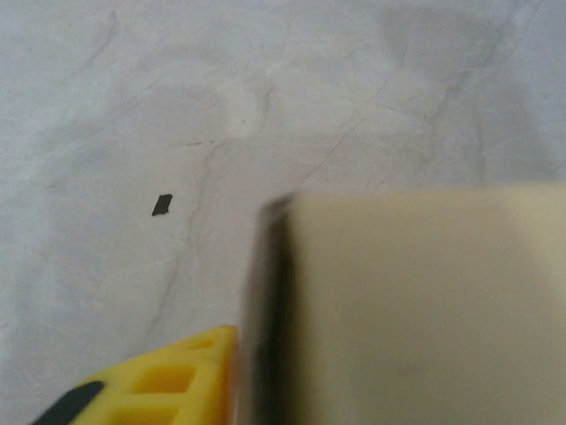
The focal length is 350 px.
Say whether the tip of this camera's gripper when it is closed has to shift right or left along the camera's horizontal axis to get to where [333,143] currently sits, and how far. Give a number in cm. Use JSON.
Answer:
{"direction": "right", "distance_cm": 3.5}

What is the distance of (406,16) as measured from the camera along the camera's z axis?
26.2 cm

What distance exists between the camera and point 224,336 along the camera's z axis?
82 mm

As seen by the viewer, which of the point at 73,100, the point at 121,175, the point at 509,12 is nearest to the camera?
the point at 121,175

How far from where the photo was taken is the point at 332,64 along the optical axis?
0.246m

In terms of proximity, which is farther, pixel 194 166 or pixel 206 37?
pixel 206 37

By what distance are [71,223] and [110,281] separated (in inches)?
1.76

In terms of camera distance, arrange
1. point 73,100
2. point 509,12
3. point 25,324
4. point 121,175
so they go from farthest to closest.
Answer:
point 509,12 > point 73,100 > point 121,175 > point 25,324

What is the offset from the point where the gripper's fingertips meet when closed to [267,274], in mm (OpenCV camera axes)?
(-7, -1, 100)

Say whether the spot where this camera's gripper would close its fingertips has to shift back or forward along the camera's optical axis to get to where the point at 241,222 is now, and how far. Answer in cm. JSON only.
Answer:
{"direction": "forward", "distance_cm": 11.1}

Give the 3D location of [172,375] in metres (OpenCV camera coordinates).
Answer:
(-0.022, 0.034, 0.071)

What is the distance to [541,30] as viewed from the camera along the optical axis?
10.10 inches

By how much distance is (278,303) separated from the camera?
18.8cm

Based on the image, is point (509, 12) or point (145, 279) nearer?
point (145, 279)

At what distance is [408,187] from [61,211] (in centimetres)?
21.0

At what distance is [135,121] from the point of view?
0.229 m

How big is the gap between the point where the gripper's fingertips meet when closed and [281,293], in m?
0.097

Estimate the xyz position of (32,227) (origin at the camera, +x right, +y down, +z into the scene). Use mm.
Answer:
(-145, 9, 203)

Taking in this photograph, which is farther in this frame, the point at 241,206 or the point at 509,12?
the point at 509,12

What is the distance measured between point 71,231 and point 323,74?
19.1cm

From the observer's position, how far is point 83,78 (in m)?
0.243

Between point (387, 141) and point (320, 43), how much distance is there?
92 millimetres

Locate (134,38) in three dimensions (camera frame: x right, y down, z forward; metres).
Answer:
(-0.106, -0.130, 0.256)

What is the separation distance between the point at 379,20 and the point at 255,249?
0.654ft

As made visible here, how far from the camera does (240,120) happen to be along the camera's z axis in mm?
229

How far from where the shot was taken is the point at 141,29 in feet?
0.849

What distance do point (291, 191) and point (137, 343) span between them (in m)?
0.119
